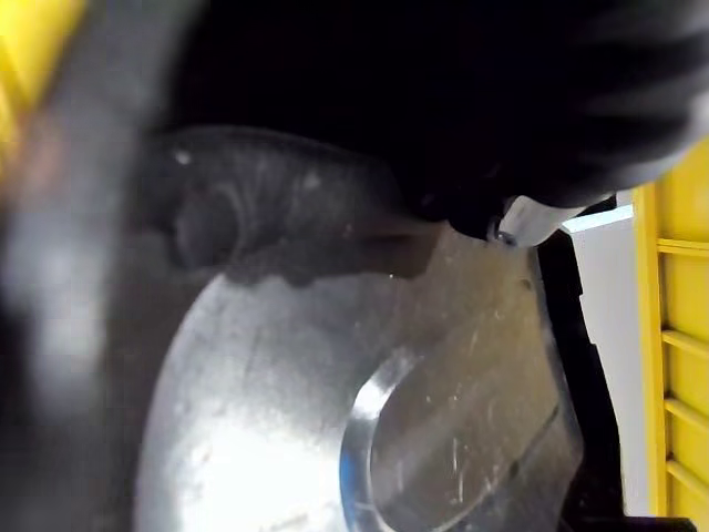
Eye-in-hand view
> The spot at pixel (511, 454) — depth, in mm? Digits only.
109
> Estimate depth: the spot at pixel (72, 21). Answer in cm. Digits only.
13.6
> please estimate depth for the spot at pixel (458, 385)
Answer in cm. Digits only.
10.2
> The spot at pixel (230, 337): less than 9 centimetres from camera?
yes
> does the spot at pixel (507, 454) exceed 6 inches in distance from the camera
no
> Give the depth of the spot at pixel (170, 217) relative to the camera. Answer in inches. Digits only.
2.5
